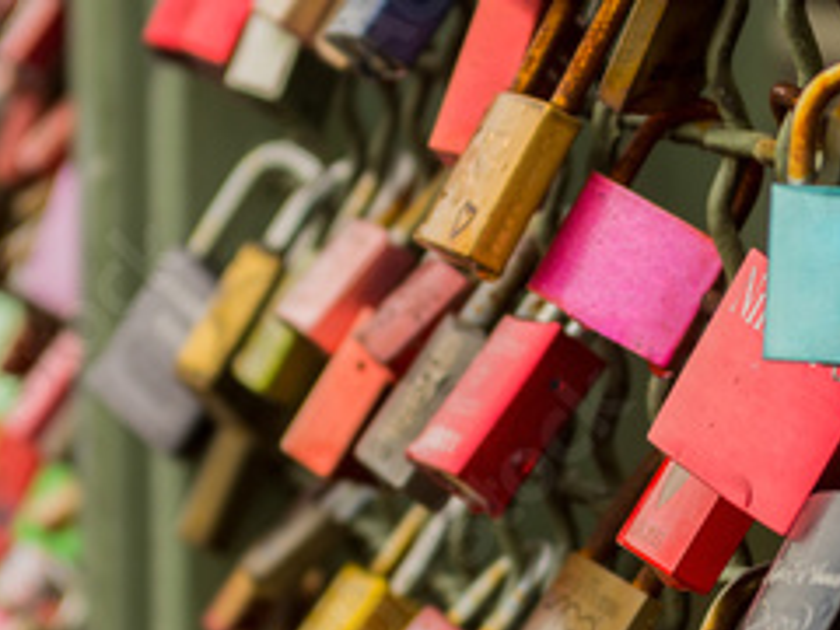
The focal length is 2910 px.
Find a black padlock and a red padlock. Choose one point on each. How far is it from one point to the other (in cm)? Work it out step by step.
Black padlock: at (838, 603), depth ≈ 47.7 cm
Red padlock: at (764, 414), depth ≈ 51.1 cm
Gap across the image ≈ 3.4 cm
Depth gap = 51.1 − 47.7 = 3.4 cm
Distance = √(gap across the image² + depth gap²) = √(3.4² + 3.4²) = 4.8 cm
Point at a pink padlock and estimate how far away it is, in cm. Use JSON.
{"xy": [631, 257], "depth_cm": 55.8}
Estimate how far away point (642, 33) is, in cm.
55.8
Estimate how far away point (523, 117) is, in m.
0.566
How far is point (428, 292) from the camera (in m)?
0.635
